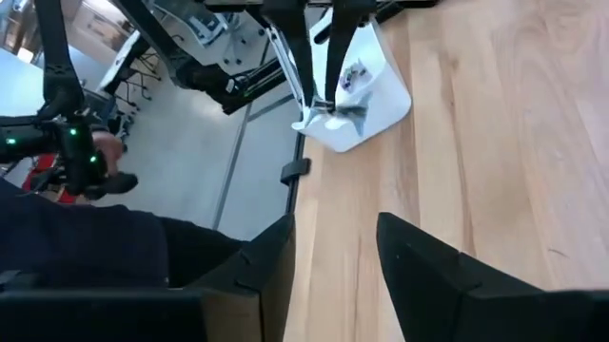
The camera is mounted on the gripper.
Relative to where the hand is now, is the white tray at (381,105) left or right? right
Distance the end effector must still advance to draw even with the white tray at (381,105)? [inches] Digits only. 10.4
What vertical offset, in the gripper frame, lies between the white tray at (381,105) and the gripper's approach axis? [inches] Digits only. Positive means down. -0.1
